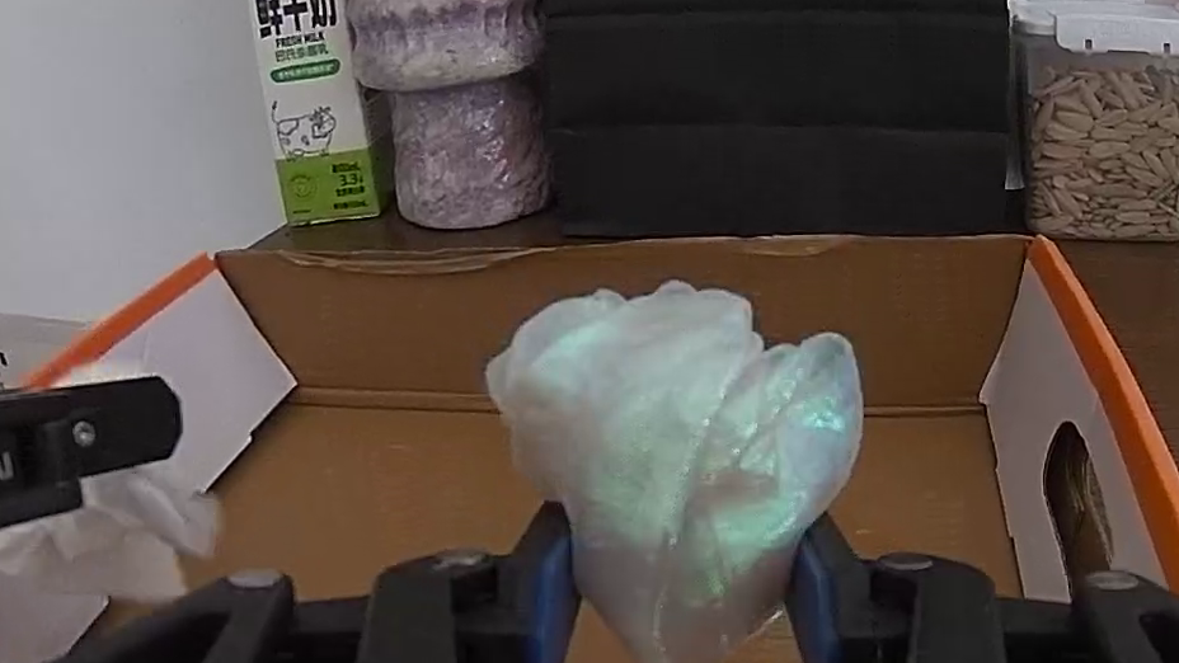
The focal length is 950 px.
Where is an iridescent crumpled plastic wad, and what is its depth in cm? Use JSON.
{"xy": [681, 432], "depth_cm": 11.9}
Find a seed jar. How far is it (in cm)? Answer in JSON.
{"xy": [1107, 139], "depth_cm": 46.6}
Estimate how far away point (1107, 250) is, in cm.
48.0
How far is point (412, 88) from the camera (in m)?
0.54
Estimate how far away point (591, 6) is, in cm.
50.8
